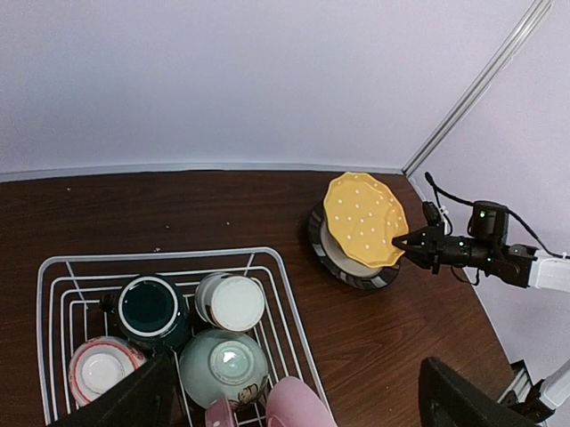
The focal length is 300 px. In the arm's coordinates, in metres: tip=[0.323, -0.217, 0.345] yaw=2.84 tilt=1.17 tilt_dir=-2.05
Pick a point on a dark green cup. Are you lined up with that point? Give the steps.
Dark green cup: pixel (149, 307)
Where the gripper would land if lowered straight down: (216, 408)
Gap right in the image ≈ -0.082 m
Gap up in the image ≈ 0.099 m
Image right, in the arm's axes = (cos(yaw), sin(yaw)) = (cos(2.84), sin(2.84)) = (-0.955, 0.297)
Image up, in the arm's axes = (-sin(yaw), cos(yaw)) = (-0.297, -0.955)
Move = gap right × image right + gap up × image up = -0.082 × (-0.955, 0.297) + 0.099 × (-0.297, -0.955) = (0.049, -0.119) m
Target = tip + move = (0.323, -0.217) + (0.049, -0.119) = (0.372, -0.336) m
Length of the move = √(0.049² + (-0.119)²) = 0.129 m
Lined up (within 0.02 m)? 0.129 ≥ 0.02, so no
